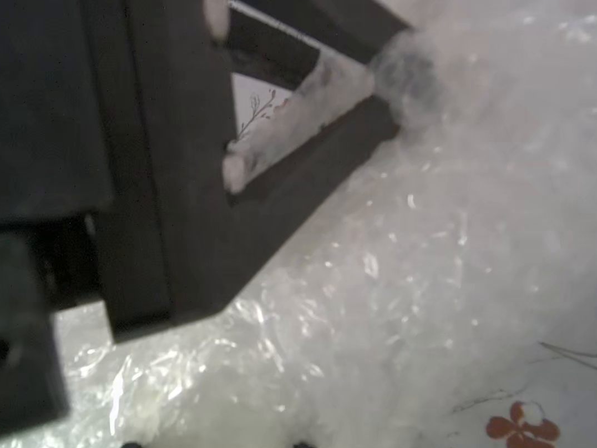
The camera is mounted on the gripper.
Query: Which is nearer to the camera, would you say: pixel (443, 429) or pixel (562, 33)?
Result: pixel (562, 33)
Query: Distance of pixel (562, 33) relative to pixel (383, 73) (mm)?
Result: 46
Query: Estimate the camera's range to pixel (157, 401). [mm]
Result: 92
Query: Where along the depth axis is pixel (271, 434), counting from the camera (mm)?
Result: 95
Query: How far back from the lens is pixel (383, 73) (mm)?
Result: 90
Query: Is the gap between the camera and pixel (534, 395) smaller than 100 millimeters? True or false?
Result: False
